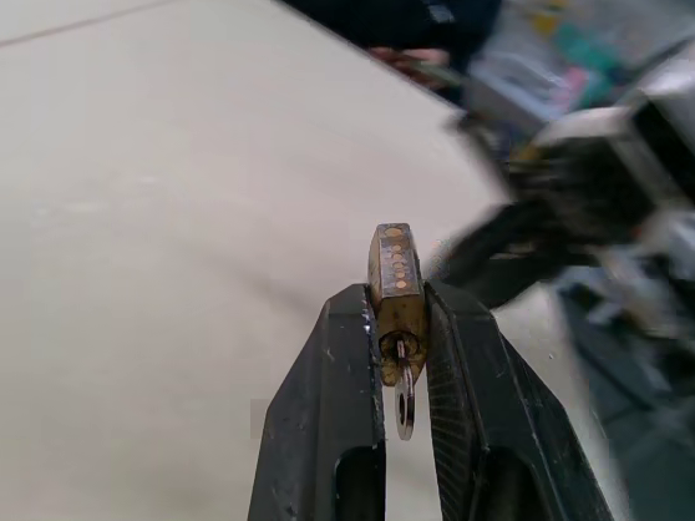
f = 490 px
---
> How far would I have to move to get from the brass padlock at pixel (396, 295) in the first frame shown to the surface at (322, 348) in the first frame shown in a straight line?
1 inch
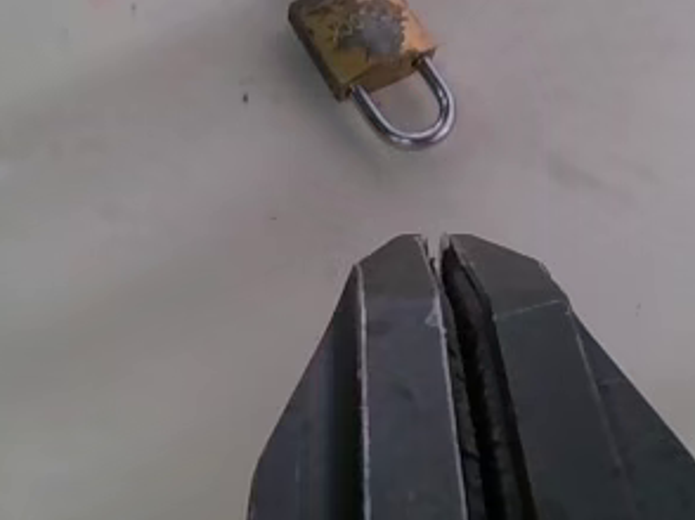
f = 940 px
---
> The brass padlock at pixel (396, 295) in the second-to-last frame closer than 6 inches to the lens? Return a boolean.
true
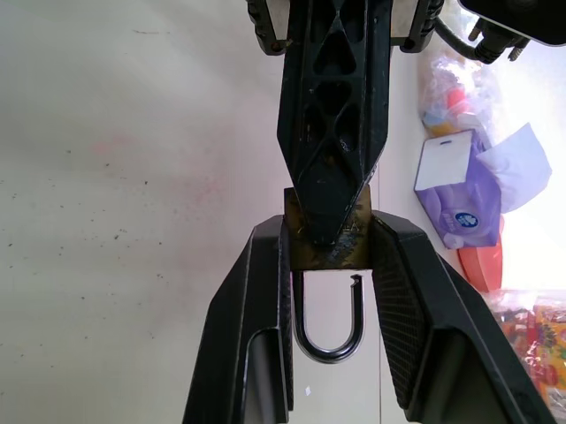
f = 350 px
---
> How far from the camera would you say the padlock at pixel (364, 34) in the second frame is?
7 inches
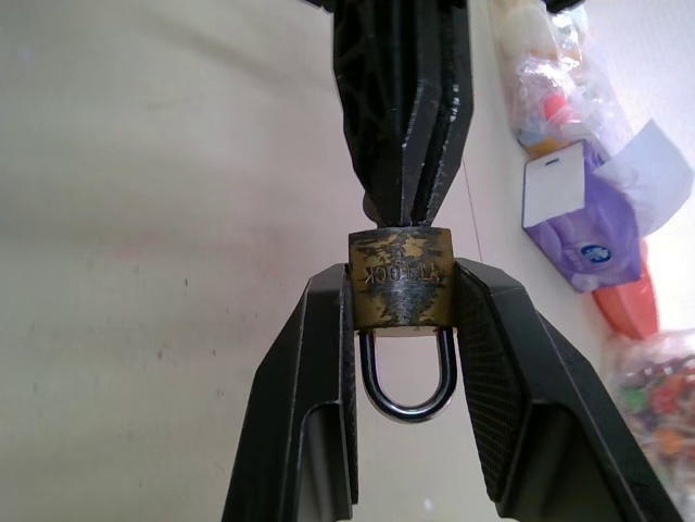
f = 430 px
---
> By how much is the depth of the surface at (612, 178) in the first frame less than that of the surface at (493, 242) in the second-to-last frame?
9 inches
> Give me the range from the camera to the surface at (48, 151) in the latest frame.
5 inches
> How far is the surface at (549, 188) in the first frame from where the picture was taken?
7 inches
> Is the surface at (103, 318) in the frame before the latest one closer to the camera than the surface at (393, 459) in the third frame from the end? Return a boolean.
false
